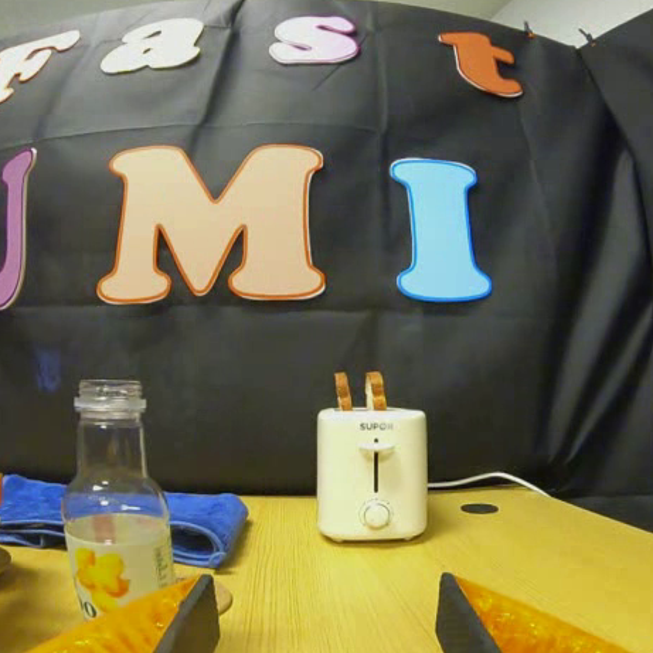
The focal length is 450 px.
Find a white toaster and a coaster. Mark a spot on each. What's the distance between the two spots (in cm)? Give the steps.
White toaster: pixel (367, 441), depth ≈ 49.3 cm
Coaster: pixel (2, 557), depth ≈ 29.3 cm
Offset in the image plane ≈ 35.0 cm
Depth offset = 49.3 − 29.3 = 20.0 cm
Distance = √(offset in the image plane² + depth offset²) = √(35.0² + 20.0²) = 40.3 cm
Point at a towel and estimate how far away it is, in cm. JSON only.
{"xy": [40, 514], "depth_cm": 42.8}
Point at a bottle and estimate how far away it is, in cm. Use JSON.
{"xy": [115, 507], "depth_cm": 20.7}
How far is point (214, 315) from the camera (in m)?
0.706
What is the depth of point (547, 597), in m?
0.311
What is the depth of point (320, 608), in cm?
32.5
